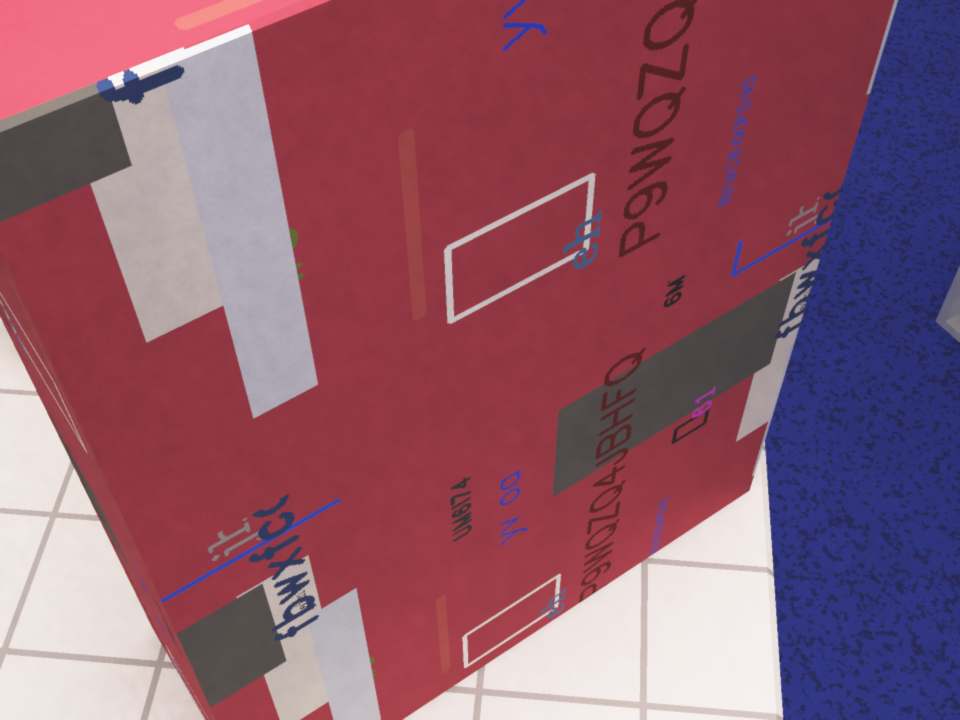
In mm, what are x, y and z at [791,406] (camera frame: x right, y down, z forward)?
(390, 58, 1509)

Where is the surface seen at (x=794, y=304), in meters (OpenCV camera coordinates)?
(0.070, -0.012, 0.269)

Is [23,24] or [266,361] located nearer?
[23,24]

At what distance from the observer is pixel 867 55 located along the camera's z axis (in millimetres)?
216

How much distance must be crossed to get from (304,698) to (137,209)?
0.469 ft

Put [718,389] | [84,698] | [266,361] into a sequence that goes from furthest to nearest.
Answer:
[84,698] > [718,389] > [266,361]

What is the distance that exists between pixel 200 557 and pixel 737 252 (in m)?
0.117

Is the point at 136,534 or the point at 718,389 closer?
the point at 136,534

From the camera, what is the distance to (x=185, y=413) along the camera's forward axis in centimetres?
17.0

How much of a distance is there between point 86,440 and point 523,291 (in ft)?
0.244

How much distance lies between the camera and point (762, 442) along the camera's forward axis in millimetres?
314

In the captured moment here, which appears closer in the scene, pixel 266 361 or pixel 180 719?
pixel 266 361

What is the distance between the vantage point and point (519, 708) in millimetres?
295

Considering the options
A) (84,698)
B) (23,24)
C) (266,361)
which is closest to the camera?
(23,24)

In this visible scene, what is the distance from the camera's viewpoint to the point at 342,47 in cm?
14.3

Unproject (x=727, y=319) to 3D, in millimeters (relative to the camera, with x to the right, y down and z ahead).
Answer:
(52, -9, 254)

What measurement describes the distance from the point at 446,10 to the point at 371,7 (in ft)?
0.038

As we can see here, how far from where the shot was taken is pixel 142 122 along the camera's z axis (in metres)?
0.133

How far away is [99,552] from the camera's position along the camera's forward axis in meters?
0.324

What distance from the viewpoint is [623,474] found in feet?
0.901

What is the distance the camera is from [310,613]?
230 mm

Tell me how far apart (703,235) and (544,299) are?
0.124ft

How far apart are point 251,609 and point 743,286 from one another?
0.383ft
